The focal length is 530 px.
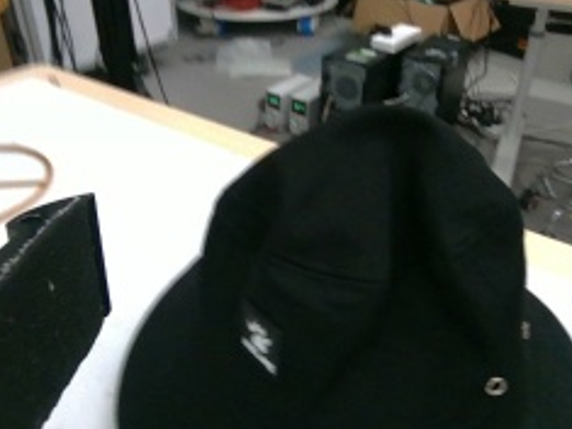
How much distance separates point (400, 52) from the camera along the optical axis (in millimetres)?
1751

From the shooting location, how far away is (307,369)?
23.9 centimetres

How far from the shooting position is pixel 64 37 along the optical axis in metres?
1.38

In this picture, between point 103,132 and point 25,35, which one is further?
point 25,35

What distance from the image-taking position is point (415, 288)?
246 mm

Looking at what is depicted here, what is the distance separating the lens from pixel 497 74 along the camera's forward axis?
2535 mm

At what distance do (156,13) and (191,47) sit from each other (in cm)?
37.8

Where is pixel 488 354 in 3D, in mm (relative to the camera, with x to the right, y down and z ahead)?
(88, 60, 231)

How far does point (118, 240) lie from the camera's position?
462 mm

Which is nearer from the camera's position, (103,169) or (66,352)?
(66,352)

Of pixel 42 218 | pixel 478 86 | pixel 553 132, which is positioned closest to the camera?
pixel 42 218

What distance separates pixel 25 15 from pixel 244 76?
0.96 metres

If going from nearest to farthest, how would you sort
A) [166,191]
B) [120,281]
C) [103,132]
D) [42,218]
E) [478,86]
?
[42,218]
[120,281]
[166,191]
[103,132]
[478,86]

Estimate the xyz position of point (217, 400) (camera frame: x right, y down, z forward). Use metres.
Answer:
(-0.035, 0.096, 0.280)

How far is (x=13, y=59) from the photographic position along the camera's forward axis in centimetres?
208.4

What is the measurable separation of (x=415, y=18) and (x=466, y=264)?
2.54m

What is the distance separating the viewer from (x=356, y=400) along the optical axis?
24.3 centimetres

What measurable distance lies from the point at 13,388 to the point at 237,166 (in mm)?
500

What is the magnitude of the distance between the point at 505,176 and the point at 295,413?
1.59 m

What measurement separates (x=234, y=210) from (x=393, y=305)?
0.302ft

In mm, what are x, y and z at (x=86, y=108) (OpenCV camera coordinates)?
(-259, -138, 684)

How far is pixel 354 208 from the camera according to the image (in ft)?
0.79

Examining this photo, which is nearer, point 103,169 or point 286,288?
point 286,288
